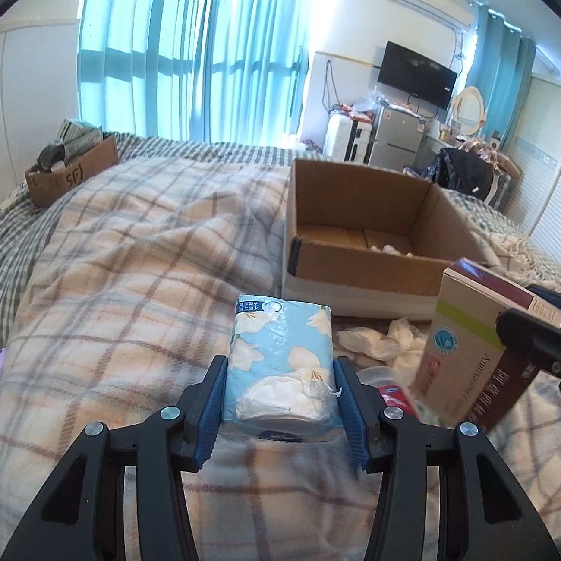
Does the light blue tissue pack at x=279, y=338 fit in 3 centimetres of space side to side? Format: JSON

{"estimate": false}

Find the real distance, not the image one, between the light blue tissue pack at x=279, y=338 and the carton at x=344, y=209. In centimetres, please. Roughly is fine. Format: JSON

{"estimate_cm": 31}

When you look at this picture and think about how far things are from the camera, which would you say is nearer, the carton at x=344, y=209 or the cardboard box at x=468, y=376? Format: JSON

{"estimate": "cardboard box"}

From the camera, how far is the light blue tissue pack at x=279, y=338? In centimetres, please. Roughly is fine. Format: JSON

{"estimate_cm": 12}

